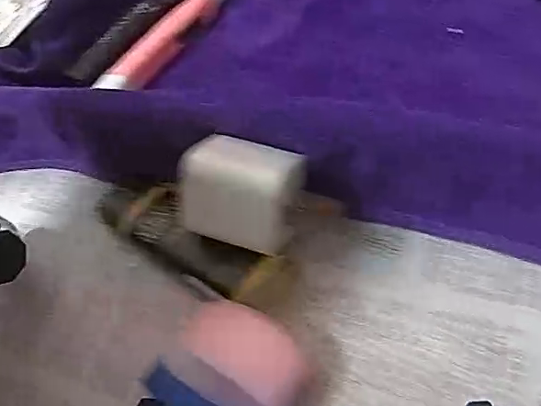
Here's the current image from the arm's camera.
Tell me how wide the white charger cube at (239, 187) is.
About 3.4 cm.

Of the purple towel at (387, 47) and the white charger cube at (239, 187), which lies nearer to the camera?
The white charger cube.

